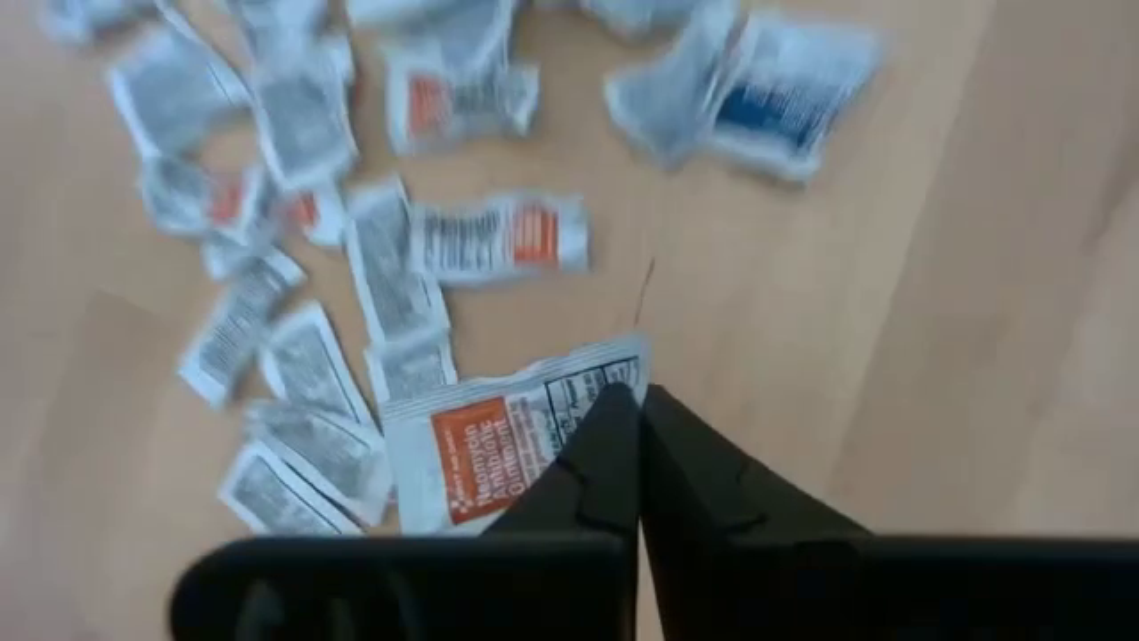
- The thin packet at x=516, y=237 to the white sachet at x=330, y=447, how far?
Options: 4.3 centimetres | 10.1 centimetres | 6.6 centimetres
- 10.1 centimetres
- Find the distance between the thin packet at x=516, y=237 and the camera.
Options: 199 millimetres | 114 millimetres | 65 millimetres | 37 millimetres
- 199 millimetres
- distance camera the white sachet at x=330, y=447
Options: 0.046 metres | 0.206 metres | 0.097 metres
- 0.206 metres
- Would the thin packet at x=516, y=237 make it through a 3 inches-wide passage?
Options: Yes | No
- Yes
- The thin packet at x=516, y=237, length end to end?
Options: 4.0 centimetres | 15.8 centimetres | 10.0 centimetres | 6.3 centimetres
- 6.3 centimetres
